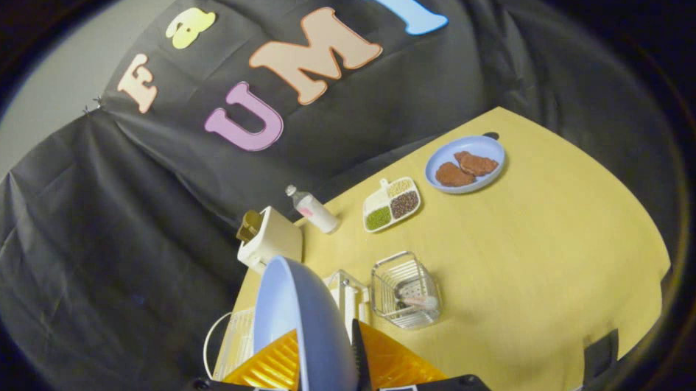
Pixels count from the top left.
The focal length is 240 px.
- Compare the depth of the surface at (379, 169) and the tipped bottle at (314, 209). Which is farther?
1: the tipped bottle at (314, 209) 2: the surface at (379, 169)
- 2: the surface at (379, 169)
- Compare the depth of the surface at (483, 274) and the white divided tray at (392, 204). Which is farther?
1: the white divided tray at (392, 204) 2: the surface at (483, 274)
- 1: the white divided tray at (392, 204)
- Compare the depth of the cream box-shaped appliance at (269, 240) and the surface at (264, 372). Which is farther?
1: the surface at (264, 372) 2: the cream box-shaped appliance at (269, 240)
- 2: the cream box-shaped appliance at (269, 240)
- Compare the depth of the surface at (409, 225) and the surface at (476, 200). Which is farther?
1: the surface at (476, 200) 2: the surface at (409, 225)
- 2: the surface at (409, 225)
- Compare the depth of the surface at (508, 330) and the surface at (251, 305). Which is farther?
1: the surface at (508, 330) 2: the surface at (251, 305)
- 2: the surface at (251, 305)
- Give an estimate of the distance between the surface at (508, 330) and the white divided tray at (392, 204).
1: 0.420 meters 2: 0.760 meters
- 1: 0.420 meters
